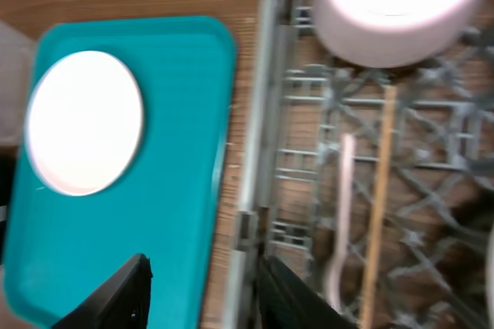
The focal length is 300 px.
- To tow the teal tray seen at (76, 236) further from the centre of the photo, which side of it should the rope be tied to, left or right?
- left
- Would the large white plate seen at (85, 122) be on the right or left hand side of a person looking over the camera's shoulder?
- left
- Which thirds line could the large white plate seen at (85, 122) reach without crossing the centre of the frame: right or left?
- left
